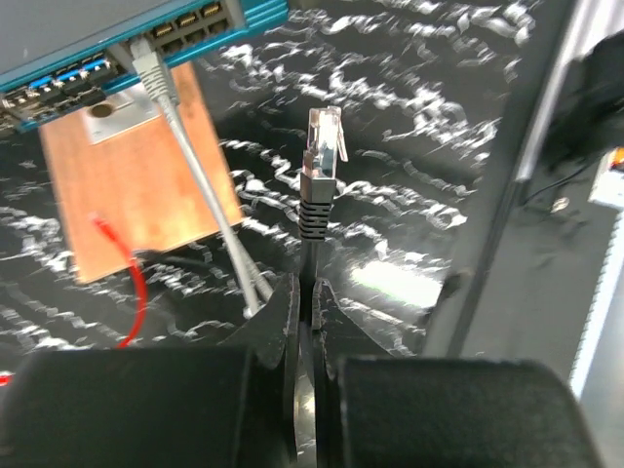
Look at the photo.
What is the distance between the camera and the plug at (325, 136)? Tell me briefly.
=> About 4.7 inches.
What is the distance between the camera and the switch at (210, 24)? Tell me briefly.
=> About 8.4 inches.
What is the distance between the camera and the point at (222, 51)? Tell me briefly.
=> About 20.4 inches.
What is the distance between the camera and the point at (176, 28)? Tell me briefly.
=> About 7.9 inches.
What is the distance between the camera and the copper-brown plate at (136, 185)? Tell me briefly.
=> About 19.1 inches.
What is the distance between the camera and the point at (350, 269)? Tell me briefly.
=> About 17.9 inches.
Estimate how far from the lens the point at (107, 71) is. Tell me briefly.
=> Roughly 7.7 inches.
